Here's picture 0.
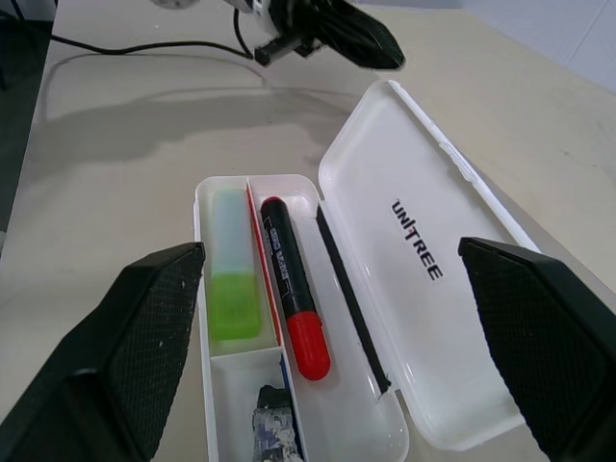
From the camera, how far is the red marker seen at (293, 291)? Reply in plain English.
The distance between the lens and the red marker seen at (293, 291) is 222mm.
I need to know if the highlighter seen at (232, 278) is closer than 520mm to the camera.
yes
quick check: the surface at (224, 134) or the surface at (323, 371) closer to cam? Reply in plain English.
Between the surface at (224, 134) and the surface at (323, 371), the one that comes first in depth is the surface at (323, 371).
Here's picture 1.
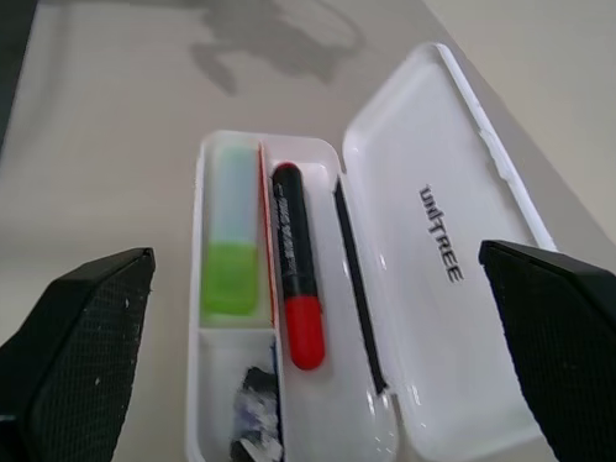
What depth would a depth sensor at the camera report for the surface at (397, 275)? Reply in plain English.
Looking through the camera, the surface at (397, 275) is about 256mm away.
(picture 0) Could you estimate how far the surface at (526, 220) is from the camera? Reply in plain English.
The photo places the surface at (526, 220) at a depth of 327mm.
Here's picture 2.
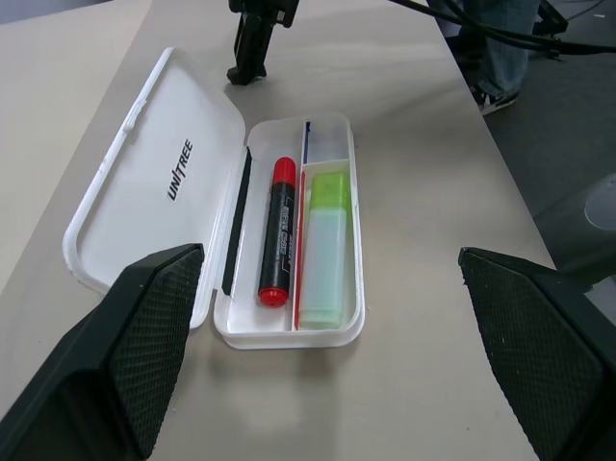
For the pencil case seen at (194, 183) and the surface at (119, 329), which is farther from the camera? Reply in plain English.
From the camera's viewpoint, the farther of the pencil case seen at (194, 183) and the surface at (119, 329) is the pencil case seen at (194, 183).
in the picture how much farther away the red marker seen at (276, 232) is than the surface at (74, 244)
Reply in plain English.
Seen from the camera, the red marker seen at (276, 232) lies further off than the surface at (74, 244) by about 93mm.
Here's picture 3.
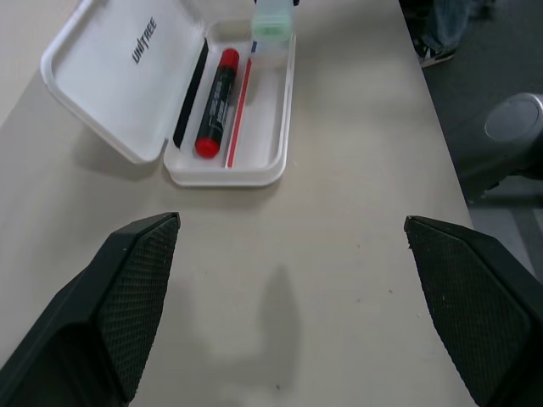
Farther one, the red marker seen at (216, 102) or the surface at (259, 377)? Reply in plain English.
Checking the red marker seen at (216, 102) against the surface at (259, 377), the farther from the camera turns out to be the red marker seen at (216, 102).
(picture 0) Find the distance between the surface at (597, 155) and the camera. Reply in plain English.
The surface at (597, 155) lies at roughly 423mm from the camera.
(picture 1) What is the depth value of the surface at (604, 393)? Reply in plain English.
The camera sees the surface at (604, 393) at a depth of 67mm.
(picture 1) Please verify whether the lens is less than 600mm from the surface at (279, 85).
yes
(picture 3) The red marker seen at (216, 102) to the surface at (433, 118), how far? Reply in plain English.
The red marker seen at (216, 102) and the surface at (433, 118) sit about 170mm from each other.
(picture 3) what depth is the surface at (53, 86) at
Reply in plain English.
The estimated depth of the surface at (53, 86) from the camera is 151mm.
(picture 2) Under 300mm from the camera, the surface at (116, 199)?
yes
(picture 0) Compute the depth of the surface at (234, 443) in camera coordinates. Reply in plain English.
The depth of the surface at (234, 443) is 169mm.
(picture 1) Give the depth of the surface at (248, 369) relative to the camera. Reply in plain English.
The depth of the surface at (248, 369) is 219mm.
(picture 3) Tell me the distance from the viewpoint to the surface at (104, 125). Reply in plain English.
The surface at (104, 125) sits 177mm from the camera.
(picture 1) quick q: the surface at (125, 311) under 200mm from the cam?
yes
